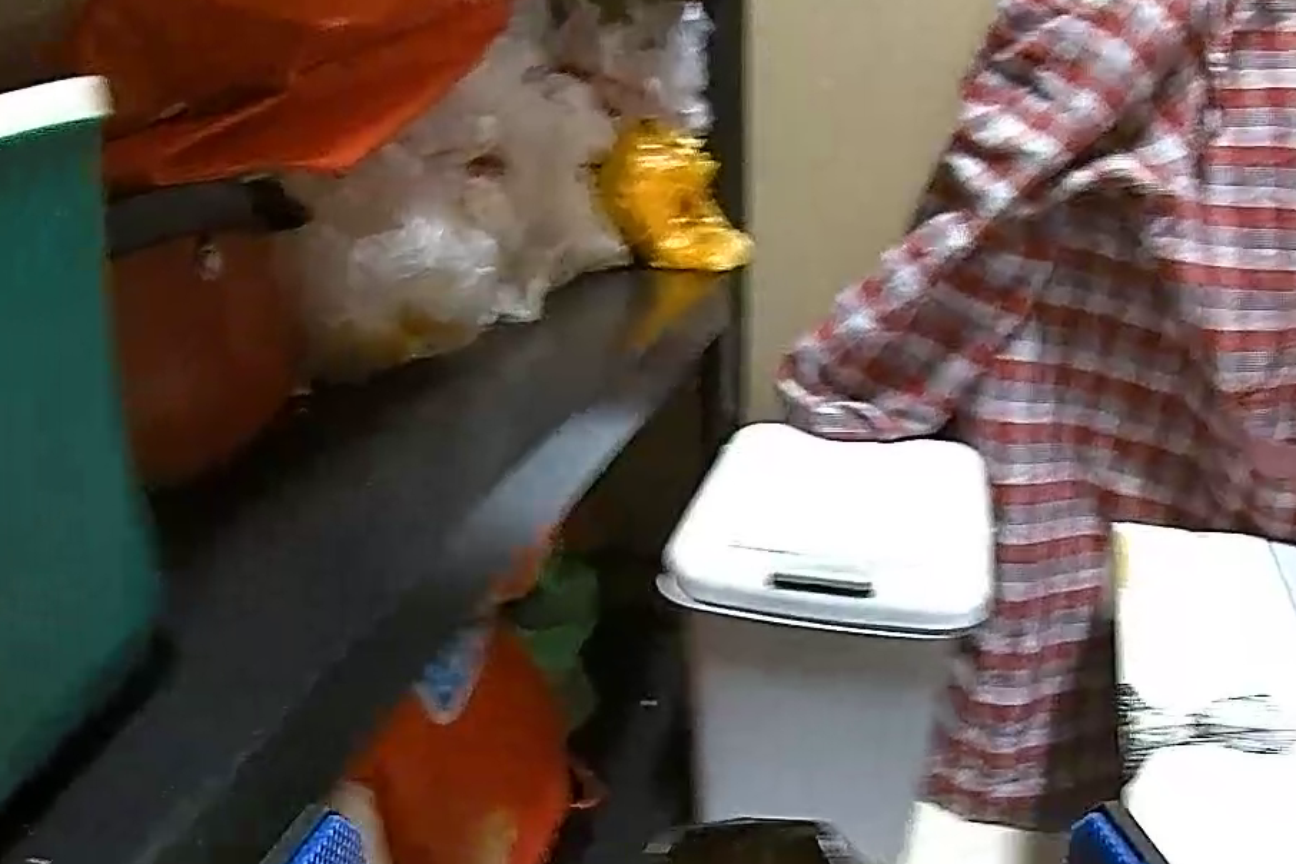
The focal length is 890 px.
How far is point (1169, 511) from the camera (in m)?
0.687
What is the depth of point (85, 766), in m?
0.186
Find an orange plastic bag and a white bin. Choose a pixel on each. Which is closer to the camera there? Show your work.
Orange plastic bag: at (283, 26), depth ≈ 23.3 cm
White bin: at (831, 575), depth ≈ 50.1 cm
Depths: 23.3 < 50.1
Answer: orange plastic bag
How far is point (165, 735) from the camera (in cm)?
19.9
